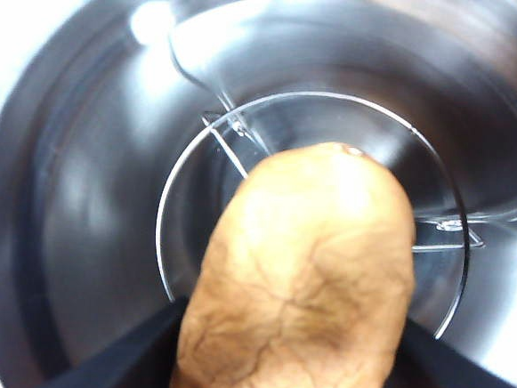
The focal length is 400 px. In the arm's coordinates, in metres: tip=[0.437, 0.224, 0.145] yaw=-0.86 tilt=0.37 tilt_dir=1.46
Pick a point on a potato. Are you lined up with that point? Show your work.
Potato: at (295, 295)
Where the gripper would land: (279, 308)
Gap right in the image ≈ 0.013 m
Gap up in the image ≈ 0.019 m
Image right, in the arm's axes = (cos(yaw), sin(yaw)) = (cos(-0.86), sin(-0.86)) = (0.652, -0.758)
Image up, in the arm's axes = (-sin(yaw), cos(yaw)) = (0.758, 0.652)
Move = gap right × image right + gap up × image up = 0.013 × (0.652, -0.758) + 0.019 × (0.758, 0.652) = (0.023, 0.003) m
Target = tip + move = (0.437, 0.224) + (0.023, 0.003) = (0.460, 0.227) m
Distance to move = √(0.023² + 0.003²) = 0.023 m
Lined up (within 0.02 m)? 0.023 ≥ 0.02, so no
